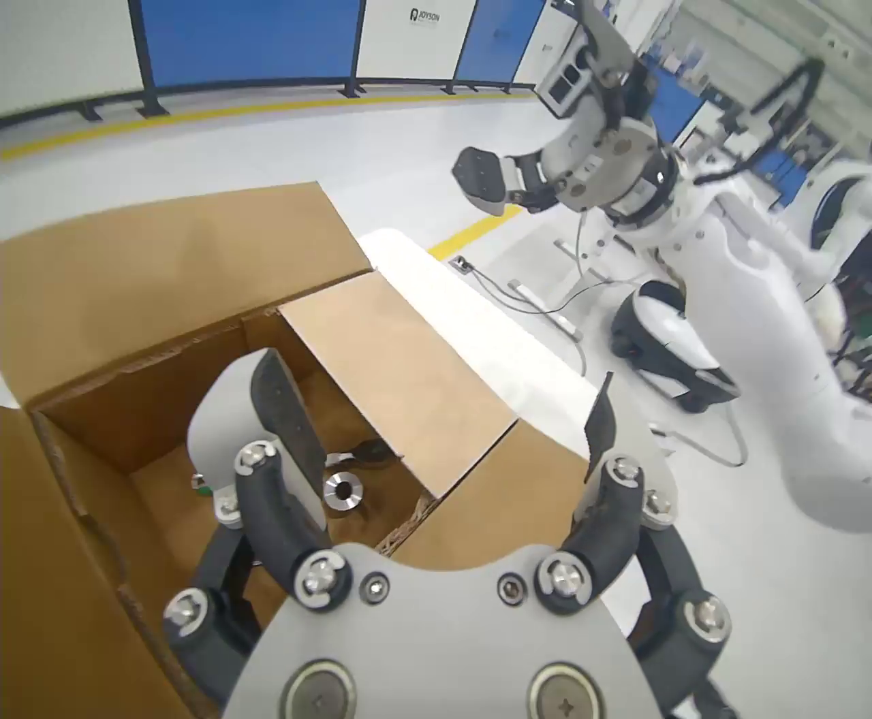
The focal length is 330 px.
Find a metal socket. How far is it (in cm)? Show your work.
Position in the image: (340, 489)
Edge pixels: (344, 471), (344, 512)
Span in pixels = 512 - 471 = 41 px
Physical span: about 4.0 cm
Depth = focal length * physical span / span in pixels = 330 * 4.0 / 41 = 32.2 cm
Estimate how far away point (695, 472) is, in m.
1.509
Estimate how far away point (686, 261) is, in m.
0.279
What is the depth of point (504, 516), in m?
0.251
